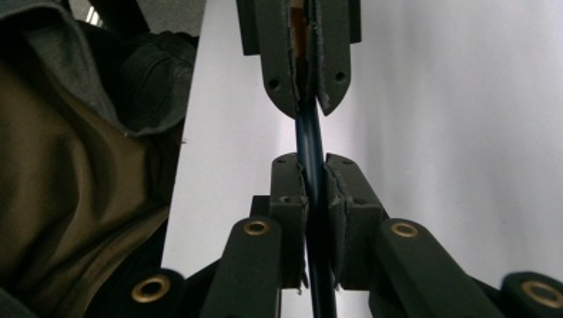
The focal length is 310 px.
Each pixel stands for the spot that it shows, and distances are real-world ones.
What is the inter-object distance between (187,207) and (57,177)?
0.15 metres

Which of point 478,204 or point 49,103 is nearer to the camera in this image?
point 478,204

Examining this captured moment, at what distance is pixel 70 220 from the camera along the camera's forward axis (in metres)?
0.26

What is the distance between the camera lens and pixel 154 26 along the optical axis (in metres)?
1.11

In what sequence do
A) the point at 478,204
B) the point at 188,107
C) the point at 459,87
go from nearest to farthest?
the point at 478,204
the point at 459,87
the point at 188,107

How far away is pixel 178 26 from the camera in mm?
1091

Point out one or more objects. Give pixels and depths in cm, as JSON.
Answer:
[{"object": "handle", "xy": [319, 268], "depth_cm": 8.7}]

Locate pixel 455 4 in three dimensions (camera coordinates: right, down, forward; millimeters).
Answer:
(107, -95, 189)

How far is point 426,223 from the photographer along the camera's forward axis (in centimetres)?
14.9

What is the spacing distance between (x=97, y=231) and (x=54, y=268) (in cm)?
4.2

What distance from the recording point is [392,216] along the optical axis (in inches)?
6.02

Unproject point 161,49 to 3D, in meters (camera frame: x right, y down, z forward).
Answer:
(-0.120, -0.110, 0.306)

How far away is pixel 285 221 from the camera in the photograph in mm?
72

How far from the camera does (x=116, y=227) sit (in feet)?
0.88

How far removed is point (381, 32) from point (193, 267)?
0.18m

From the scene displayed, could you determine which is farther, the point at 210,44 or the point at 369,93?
the point at 210,44

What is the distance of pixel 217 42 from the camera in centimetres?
21.2

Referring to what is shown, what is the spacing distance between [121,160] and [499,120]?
0.925 feet
